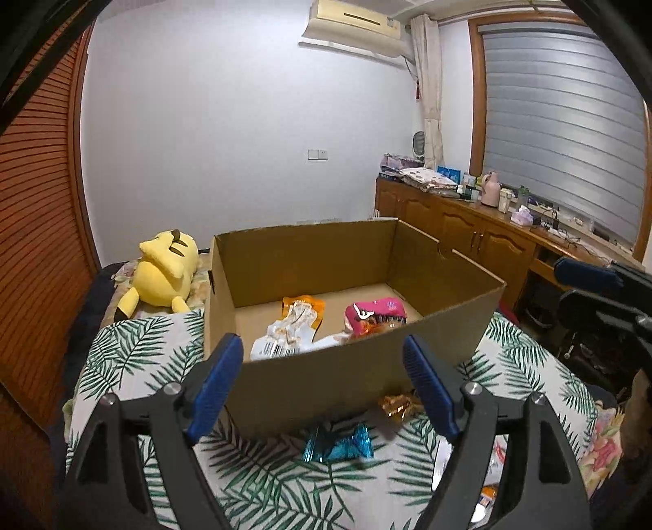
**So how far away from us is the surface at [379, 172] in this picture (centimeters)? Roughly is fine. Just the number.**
219

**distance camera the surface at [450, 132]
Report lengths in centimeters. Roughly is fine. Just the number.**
169

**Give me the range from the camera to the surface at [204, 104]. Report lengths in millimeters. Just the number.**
1364

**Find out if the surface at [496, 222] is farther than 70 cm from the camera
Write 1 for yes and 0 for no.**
1

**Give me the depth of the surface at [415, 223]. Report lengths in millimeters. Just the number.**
1846

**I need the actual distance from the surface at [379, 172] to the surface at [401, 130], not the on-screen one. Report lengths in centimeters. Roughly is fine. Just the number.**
50

